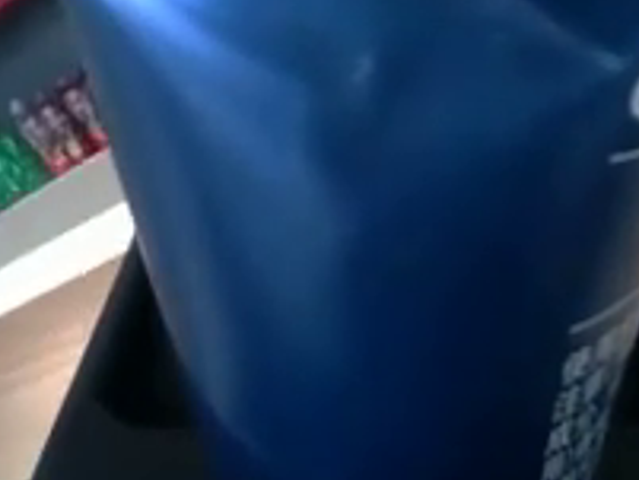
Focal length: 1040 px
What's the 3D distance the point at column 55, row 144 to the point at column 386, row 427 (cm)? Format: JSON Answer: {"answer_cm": 249.3}
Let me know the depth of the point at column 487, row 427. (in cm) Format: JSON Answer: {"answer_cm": 6.3}
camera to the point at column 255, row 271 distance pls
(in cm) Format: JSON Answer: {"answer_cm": 5.8}
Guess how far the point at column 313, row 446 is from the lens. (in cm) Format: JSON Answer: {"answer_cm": 6.4}
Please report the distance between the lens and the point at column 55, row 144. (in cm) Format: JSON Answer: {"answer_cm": 246.3}
